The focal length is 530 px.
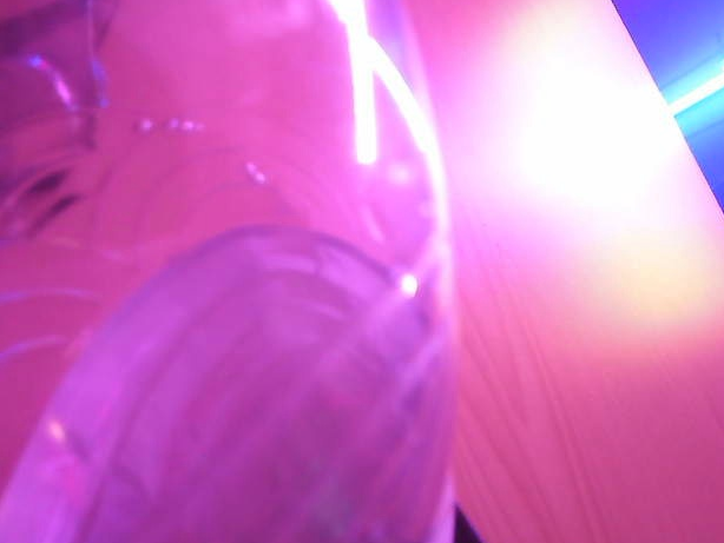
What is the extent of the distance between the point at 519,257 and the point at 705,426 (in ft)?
0.601

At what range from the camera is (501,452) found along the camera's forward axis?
0.835 feet

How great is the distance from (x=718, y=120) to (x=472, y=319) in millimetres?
1641

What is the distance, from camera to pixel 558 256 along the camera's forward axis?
0.337m

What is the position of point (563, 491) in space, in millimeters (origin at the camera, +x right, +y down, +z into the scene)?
(99, 109, 267)

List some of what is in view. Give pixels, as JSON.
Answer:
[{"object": "bottle", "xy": [241, 373]}]

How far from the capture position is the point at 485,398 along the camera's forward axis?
0.261 m

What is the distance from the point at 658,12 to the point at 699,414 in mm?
1639

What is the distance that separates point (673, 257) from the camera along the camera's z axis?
42.2 centimetres

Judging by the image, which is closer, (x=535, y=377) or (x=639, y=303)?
(x=535, y=377)

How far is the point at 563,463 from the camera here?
27.4 cm

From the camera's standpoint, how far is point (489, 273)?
296mm

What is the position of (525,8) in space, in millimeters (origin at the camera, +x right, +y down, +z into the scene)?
(134, -216, 441)

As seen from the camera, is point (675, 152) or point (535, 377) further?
point (675, 152)

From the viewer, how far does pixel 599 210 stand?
0.386 metres

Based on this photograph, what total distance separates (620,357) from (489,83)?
200 mm

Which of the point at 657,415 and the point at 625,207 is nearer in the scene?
the point at 657,415

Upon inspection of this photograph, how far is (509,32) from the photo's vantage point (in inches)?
16.21
